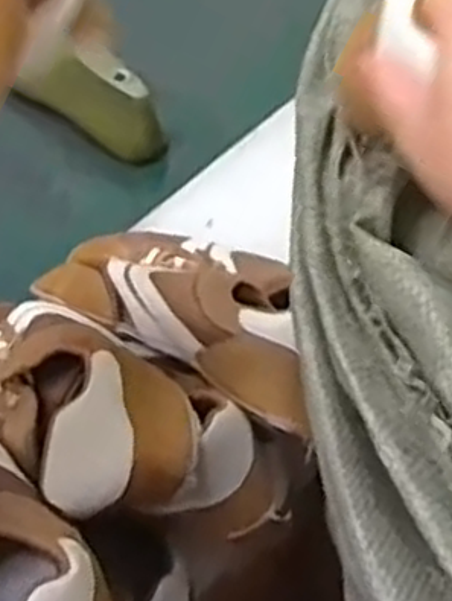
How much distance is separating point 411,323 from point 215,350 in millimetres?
224

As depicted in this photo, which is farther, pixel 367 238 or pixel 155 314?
pixel 155 314

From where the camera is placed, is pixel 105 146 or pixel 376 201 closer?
pixel 376 201

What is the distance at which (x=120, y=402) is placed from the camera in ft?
1.72

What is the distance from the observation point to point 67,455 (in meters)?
0.51

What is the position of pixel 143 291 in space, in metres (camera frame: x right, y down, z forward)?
(-0.052, -0.006, 0.626)

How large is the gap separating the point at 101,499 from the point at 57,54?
422 mm

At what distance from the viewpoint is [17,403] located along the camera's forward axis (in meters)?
0.57

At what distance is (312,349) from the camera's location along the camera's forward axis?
428mm

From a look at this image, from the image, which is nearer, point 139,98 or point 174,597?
point 174,597

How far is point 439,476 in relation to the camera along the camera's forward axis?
1.242 feet

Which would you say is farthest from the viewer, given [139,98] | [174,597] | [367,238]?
[139,98]

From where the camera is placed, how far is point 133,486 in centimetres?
52.2

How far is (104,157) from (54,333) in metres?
0.36

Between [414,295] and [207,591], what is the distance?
350 millimetres

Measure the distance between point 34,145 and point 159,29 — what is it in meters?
0.18

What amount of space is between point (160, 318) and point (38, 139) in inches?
13.39

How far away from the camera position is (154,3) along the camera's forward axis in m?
0.97

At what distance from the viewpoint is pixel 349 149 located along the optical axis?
0.46 meters

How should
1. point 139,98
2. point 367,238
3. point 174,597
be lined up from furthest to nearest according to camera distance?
point 139,98
point 174,597
point 367,238

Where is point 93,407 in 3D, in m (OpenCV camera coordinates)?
(-0.069, 0.055, 0.521)

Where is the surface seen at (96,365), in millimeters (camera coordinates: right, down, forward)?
(-69, 34, 533)

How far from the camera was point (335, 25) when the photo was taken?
0.48 metres
